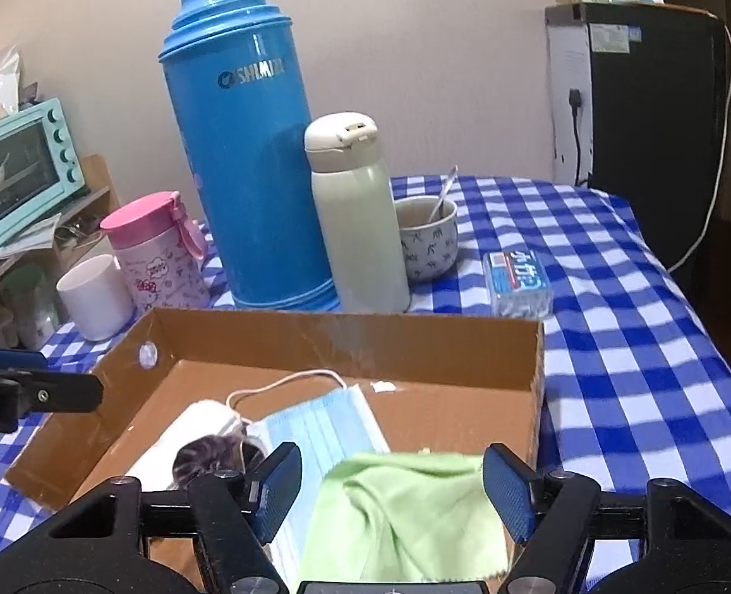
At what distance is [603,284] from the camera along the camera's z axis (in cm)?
42.8

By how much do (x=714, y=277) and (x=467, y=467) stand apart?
1.998 m

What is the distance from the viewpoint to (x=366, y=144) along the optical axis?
0.363 meters

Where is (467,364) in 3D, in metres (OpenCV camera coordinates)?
(0.072, 0.048, 0.330)

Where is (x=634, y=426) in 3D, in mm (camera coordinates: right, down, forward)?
(183, 86, 277)

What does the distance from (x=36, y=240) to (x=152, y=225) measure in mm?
723

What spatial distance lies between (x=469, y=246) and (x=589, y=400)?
26.5 centimetres

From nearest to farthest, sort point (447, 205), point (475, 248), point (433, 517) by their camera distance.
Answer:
1. point (433, 517)
2. point (447, 205)
3. point (475, 248)

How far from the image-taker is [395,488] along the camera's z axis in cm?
24.7

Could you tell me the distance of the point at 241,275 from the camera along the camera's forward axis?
1.506ft

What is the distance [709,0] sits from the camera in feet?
5.022

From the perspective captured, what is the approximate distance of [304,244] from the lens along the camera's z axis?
44.3cm

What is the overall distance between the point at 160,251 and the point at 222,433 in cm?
24.6

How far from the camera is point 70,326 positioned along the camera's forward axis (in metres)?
0.583

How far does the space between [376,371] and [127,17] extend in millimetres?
1201

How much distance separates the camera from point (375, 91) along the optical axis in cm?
104.8

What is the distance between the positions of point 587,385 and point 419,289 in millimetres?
204

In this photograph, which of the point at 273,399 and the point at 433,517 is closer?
the point at 433,517

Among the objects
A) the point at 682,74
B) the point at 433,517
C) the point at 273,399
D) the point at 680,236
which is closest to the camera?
the point at 433,517

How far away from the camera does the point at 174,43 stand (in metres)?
0.346

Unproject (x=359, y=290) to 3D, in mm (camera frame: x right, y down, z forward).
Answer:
(-5, -5, 429)

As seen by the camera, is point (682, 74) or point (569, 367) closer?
point (569, 367)

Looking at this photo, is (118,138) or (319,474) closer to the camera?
(319,474)
